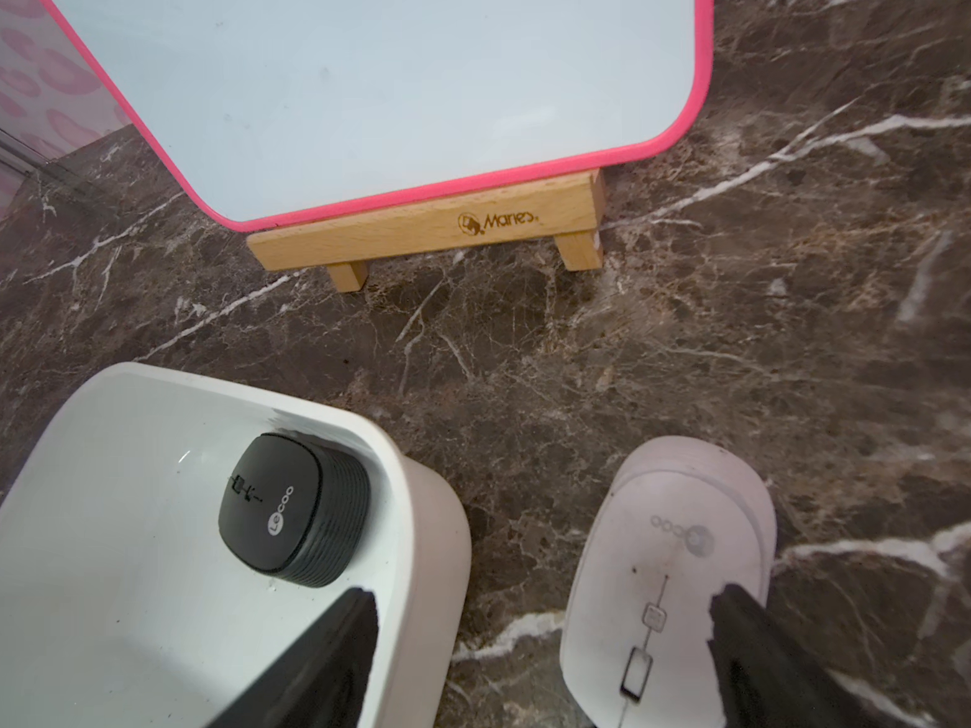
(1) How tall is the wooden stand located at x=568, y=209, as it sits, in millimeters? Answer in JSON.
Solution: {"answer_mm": 61}
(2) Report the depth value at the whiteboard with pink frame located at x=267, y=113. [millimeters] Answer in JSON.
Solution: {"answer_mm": 196}
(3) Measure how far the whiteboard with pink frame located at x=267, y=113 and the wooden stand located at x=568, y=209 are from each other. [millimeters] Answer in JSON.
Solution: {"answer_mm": 151}
